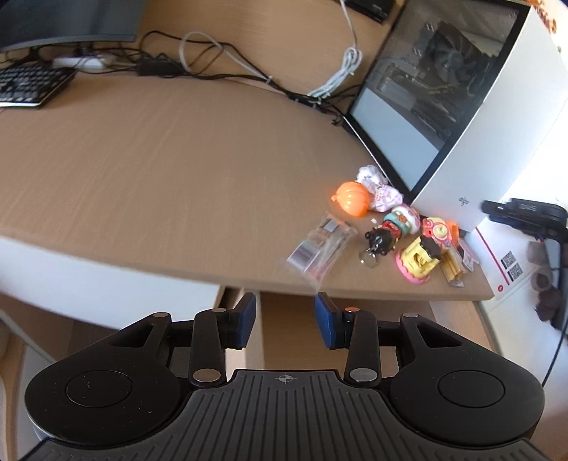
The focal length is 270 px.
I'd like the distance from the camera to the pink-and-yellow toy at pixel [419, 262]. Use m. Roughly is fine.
0.30 m
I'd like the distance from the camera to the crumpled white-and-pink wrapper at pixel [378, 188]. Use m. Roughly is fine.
0.37 m
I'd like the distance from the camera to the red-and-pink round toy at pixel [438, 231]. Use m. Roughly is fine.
0.35 m
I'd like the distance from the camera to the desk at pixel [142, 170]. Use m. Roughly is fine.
0.28 m
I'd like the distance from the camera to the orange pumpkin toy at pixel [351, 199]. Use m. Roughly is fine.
0.35 m
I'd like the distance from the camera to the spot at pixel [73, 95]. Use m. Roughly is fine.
0.35 m
